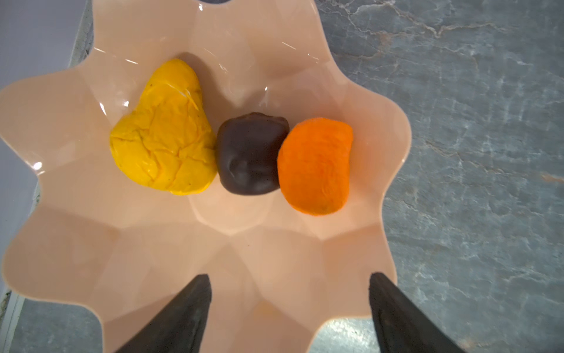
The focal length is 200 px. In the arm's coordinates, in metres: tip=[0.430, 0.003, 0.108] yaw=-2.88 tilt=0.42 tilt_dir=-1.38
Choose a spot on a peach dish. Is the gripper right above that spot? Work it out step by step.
Peach dish: pixel (275, 260)
Spot straight below the gripper: (281, 230)
Gap right in the picture ≈ -0.006 m
Gap up in the picture ≈ -0.023 m
Picture right, in the arm's axes = (cos(yaw), sin(yaw)) = (cos(-2.88), sin(-2.88)) = (-0.966, -0.259)
Picture up, in the arm's axes = (-sin(yaw), cos(yaw)) = (0.259, -0.966)
Move = gap right × picture right + gap up × picture up = -0.006 × (-0.966, -0.259) + (-0.023) × (0.259, -0.966) = (0.000, 0.024) m
Target = tip + move = (0.430, 0.003) + (0.000, 0.024) = (0.430, 0.027) m
Distance to move = √(0.000² + 0.024²) = 0.024 m
Lined up (within 0.02 m)? 0.024 ≥ 0.02, so no
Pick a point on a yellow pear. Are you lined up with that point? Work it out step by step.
Yellow pear: pixel (165, 134)
Spot straight below the gripper: (281, 230)
Gap right in the picture ≈ -0.071 m
Gap up in the picture ≈ 0.072 m
Picture right, in the arm's axes = (cos(yaw), sin(yaw)) = (cos(-2.88), sin(-2.88)) = (-0.966, -0.259)
Picture up, in the arm's axes = (-sin(yaw), cos(yaw)) = (0.259, -0.966)
Move = gap right × picture right + gap up × picture up = -0.071 × (-0.966, -0.259) + 0.072 × (0.259, -0.966) = (0.087, -0.051) m
Target = tip + move = (0.430, 0.003) + (0.087, -0.051) = (0.517, -0.048) m
Distance to move = √(0.087² + (-0.051)²) = 0.101 m
Lined up (within 0.02 m)? 0.101 ≥ 0.02, so no
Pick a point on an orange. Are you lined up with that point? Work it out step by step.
Orange: pixel (316, 166)
Spot straight below the gripper: (281, 230)
Gap right in the picture ≈ 0.018 m
Gap up in the picture ≈ 0.053 m
Picture right, in the arm's axes = (cos(yaw), sin(yaw)) = (cos(-2.88), sin(-2.88)) = (-0.966, -0.259)
Picture up, in the arm's axes = (-sin(yaw), cos(yaw)) = (0.259, -0.966)
Move = gap right × picture right + gap up × picture up = 0.018 × (-0.966, -0.259) + 0.053 × (0.259, -0.966) = (-0.004, -0.056) m
Target = tip + move = (0.430, 0.003) + (-0.004, -0.056) = (0.426, -0.053) m
Distance to move = √((-0.004)² + (-0.056)²) = 0.056 m
Lined up (within 0.02 m)? 0.056 ≥ 0.02, so no
